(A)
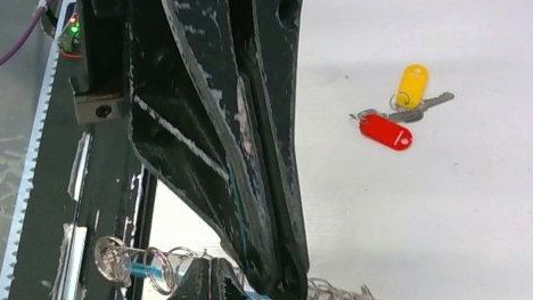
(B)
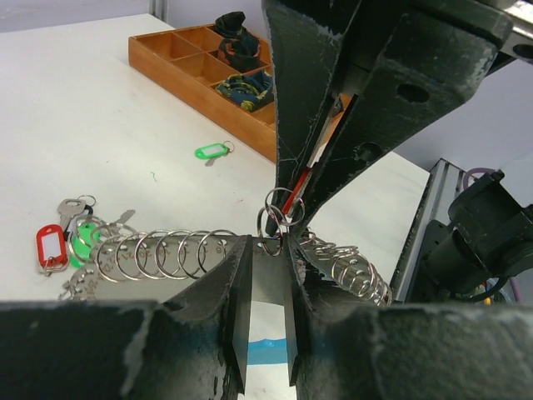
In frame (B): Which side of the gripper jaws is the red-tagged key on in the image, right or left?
left

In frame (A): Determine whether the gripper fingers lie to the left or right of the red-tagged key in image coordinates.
left

